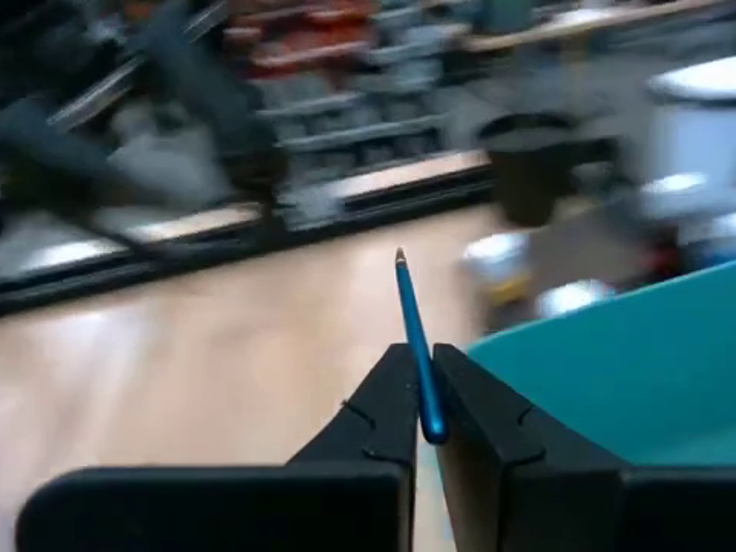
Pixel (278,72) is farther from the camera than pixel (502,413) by 196 centimetres.
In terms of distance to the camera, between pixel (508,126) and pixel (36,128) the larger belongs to pixel (508,126).
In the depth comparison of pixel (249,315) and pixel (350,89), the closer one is pixel (249,315).
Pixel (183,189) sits 21 centimetres from the camera.
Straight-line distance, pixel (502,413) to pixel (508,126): 53 centimetres.
